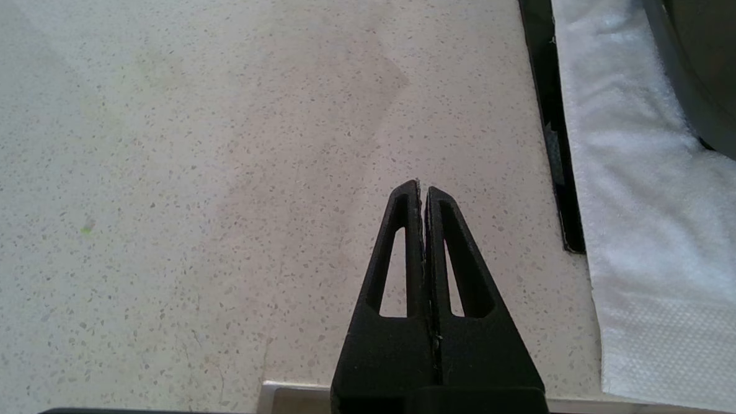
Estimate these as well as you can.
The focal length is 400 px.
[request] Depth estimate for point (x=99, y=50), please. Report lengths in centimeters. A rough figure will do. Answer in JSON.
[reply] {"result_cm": 36}
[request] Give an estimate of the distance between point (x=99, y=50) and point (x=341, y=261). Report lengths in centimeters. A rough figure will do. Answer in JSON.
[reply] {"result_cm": 29}
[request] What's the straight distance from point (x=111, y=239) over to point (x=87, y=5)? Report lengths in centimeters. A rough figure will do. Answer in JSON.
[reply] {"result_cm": 26}
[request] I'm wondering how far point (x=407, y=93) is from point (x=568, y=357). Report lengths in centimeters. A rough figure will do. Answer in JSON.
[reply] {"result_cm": 23}
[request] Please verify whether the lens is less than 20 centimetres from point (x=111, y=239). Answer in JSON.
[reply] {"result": false}
